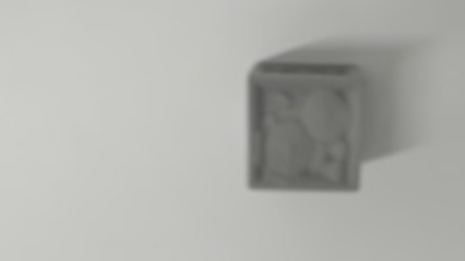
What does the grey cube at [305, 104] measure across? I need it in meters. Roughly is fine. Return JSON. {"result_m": 0.05}
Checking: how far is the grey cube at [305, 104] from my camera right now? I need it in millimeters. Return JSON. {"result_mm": 333}
